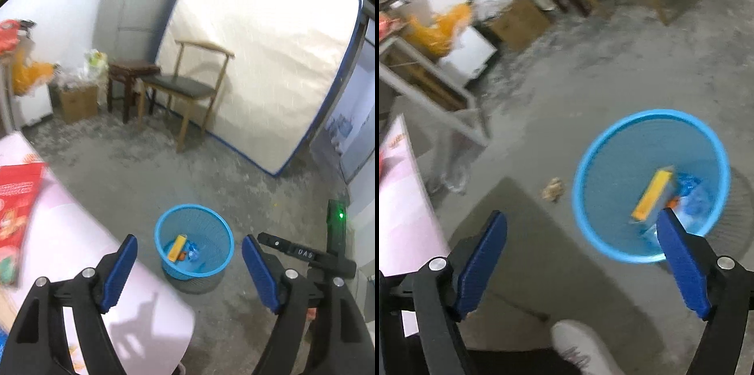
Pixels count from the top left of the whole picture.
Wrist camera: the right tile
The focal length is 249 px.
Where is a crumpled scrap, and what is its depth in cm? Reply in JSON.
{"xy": [553, 189], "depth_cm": 75.2}
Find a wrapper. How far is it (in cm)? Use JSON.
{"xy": [690, 189], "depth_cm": 50.6}
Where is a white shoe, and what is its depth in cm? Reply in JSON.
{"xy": [597, 361], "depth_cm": 38.3}
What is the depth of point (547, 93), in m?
1.056
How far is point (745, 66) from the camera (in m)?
0.614
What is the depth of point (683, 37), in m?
0.802
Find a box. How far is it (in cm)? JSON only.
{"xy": [651, 194], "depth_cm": 52.0}
